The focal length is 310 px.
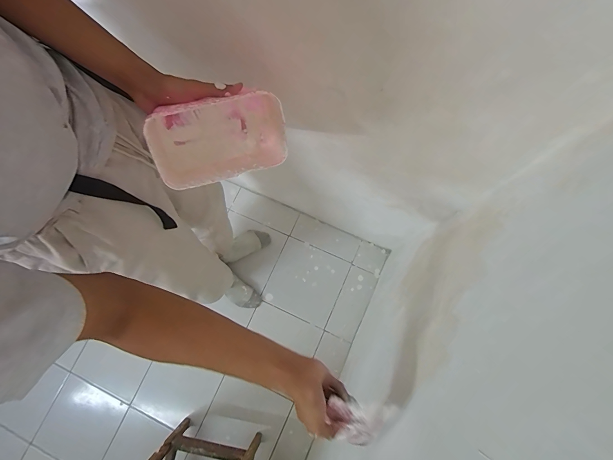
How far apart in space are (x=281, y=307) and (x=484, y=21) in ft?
3.77

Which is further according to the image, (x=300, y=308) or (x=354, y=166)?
(x=300, y=308)

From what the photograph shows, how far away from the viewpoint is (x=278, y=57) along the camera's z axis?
1.454ft

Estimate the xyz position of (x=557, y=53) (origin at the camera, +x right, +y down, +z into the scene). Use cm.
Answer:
(23.2, -16.3, 28.7)

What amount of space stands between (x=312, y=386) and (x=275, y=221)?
0.98 metres

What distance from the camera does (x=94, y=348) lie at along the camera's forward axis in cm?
137.8

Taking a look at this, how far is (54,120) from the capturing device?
34.0 centimetres

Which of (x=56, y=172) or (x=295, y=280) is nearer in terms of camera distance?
(x=56, y=172)

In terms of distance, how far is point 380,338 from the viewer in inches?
47.68

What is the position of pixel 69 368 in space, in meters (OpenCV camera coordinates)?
(-0.964, 0.562, 1.264)

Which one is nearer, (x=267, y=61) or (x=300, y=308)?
(x=267, y=61)

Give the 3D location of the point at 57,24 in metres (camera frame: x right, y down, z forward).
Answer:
(-0.299, -0.246, 0.373)

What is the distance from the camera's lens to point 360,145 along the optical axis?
602 mm

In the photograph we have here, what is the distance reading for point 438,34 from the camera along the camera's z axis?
0.32 m

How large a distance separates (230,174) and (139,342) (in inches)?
10.00

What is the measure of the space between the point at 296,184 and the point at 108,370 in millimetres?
1125

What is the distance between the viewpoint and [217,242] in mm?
1046

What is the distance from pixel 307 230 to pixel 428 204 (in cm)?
72.4

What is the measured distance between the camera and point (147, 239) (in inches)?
22.35

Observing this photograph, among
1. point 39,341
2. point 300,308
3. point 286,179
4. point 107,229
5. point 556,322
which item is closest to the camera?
point 39,341

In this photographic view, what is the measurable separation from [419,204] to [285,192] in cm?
60.0

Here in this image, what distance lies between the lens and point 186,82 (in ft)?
1.39

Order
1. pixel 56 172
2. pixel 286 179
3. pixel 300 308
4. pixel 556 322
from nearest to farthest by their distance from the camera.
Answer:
pixel 56 172
pixel 556 322
pixel 286 179
pixel 300 308
